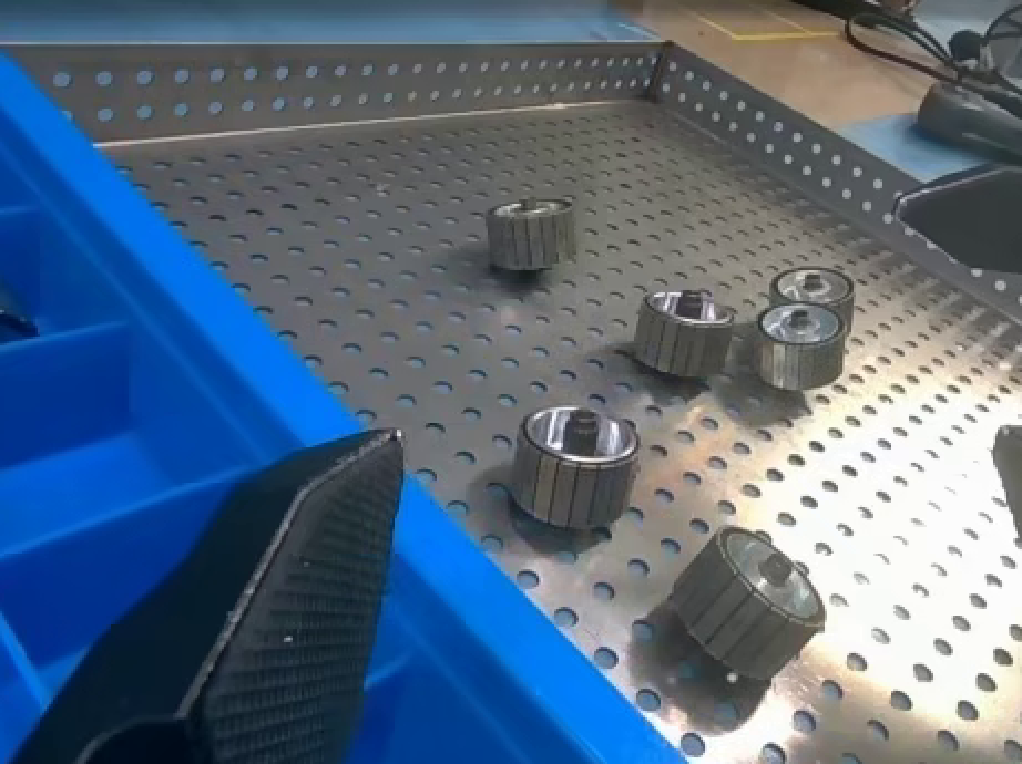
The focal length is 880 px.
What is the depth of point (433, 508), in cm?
15.8
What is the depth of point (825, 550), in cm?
27.9
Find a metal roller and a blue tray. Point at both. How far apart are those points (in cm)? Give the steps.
Metal roller: pixel (575, 455), depth ≈ 24.2 cm
Blue tray: pixel (67, 459), depth ≈ 20.5 cm
Gap in the image plane ≈ 11.9 cm
Depth gap = 24.2 - 20.5 = 3.7 cm
Total distance = √(gap in the image plane² + depth gap²) = √(11.9² + 3.7²) = 12.5 cm
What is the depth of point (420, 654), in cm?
15.0
